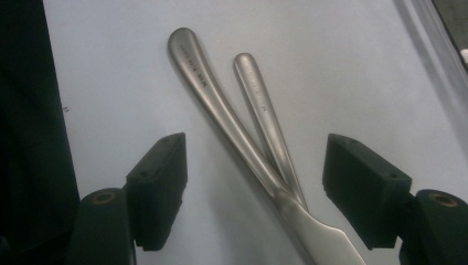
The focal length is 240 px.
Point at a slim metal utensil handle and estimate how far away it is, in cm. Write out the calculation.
Pixel: (247, 71)
Opposite edges: (241, 54), (297, 199)
Apparent size = √((297 − 241)² + (199 − 54)²) = 155 px
Real size ≈ 8.8 cm
Depth = focal length × real size / apparent size = 240 × 8.8 / 155 = 13.6 cm
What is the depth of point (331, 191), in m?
0.092
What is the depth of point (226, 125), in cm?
13.4
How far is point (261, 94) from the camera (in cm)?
14.0
